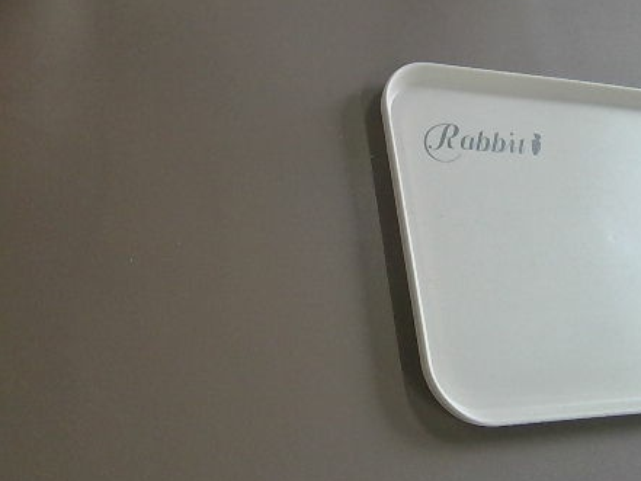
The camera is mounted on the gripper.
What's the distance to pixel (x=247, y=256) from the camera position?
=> 0.348 m
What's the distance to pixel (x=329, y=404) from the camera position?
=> 0.332 m
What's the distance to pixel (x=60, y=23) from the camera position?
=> 0.366 m
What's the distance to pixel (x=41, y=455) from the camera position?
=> 0.285 m
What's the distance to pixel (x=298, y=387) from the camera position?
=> 0.330 m
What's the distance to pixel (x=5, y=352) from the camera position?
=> 0.296 m
